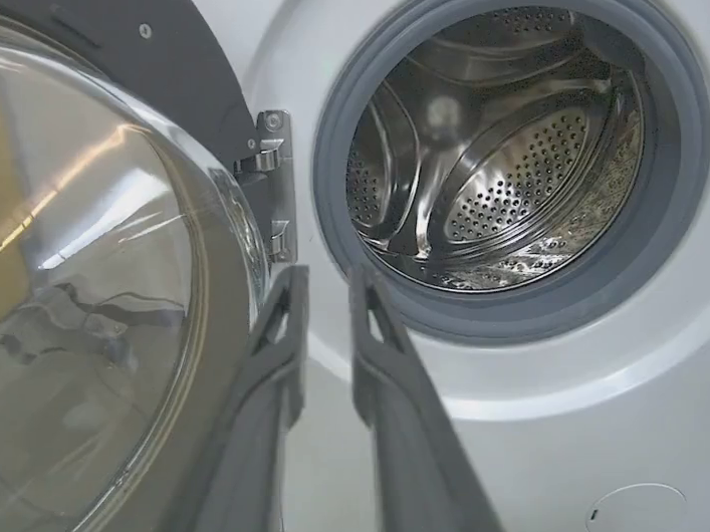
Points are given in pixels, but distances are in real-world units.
For the log: distance between the spot at (602, 305) and the spot at (477, 220)?
The actual distance between the spot at (602, 305) and the spot at (477, 220) is close to 0.377 m.
Work out whether the spot at (622, 29) or the spot at (323, 489) is the more distant one.
Comparing how far the spot at (622, 29) and the spot at (323, 489) are from the camera, the farther is the spot at (323, 489).
Guess how far the spot at (502, 297) is from the lens.
As far as I can tell, the spot at (502, 297) is 0.507 m from the camera.
which one is more distant the spot at (585, 273) or the spot at (477, 220)
Of the pair the spot at (585, 273) and the spot at (477, 220), the one farther out is the spot at (477, 220).
How far is the spot at (585, 273) to the spot at (323, 489)?
The real-world distance between the spot at (585, 273) and the spot at (323, 489) is approximately 0.372 m.
Need depth of the spot at (474, 325) from the camera.
The camera sees the spot at (474, 325) at a depth of 0.487 m.
